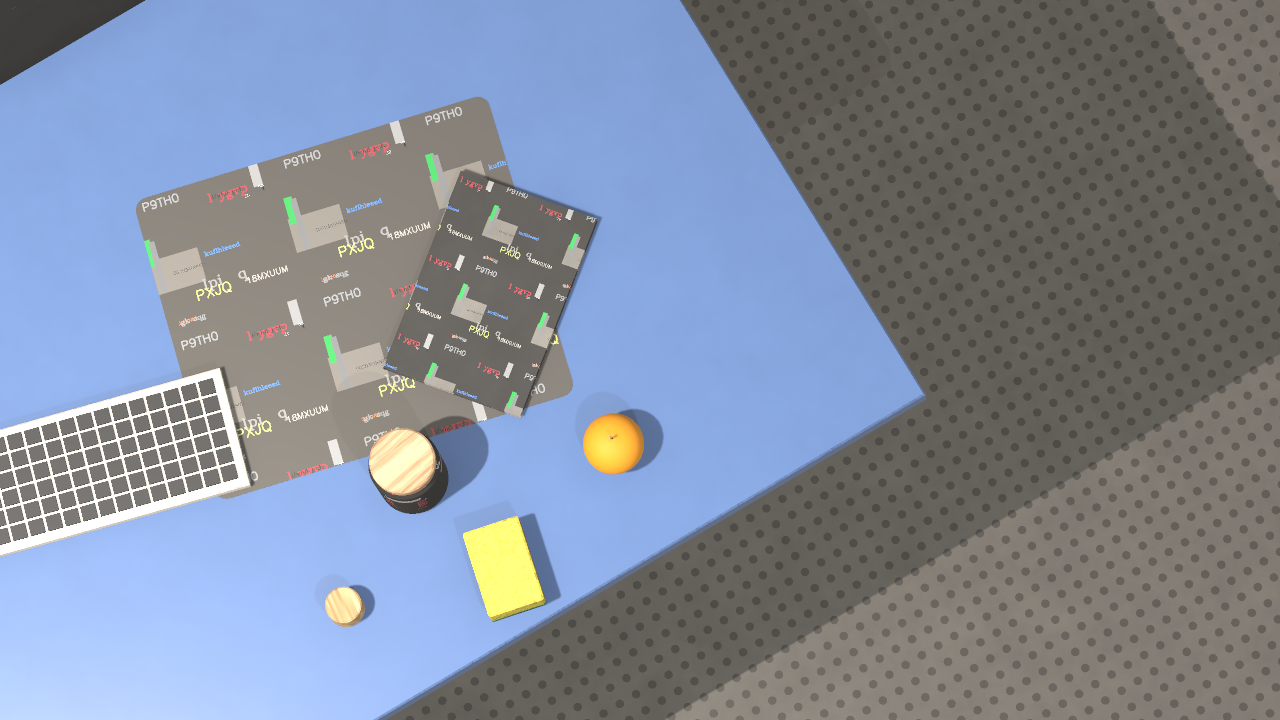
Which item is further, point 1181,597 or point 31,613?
point 1181,597

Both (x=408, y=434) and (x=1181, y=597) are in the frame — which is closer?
(x=408, y=434)

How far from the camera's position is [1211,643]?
567.5 cm

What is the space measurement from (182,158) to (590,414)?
1.706 ft

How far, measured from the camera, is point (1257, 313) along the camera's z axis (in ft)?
18.880

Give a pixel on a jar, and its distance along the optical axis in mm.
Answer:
(408, 471), 4844 mm

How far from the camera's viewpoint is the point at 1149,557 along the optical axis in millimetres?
5701

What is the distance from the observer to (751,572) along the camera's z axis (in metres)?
5.730

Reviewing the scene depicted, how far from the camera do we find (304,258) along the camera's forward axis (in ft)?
16.441

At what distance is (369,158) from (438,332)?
8.15 inches

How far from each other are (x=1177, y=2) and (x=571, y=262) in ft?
3.874

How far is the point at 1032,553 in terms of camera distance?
571.2 cm

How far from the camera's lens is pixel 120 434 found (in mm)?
4967

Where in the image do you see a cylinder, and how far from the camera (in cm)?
(344, 606), 490.0 cm

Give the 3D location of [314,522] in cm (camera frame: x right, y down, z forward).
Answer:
(-34.0, 17.0, 495.2)

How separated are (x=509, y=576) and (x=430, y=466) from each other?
0.147 m

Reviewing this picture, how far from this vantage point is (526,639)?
18.802 ft

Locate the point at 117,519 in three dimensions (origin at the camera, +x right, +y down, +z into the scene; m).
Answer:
(-0.546, 0.167, 4.952)
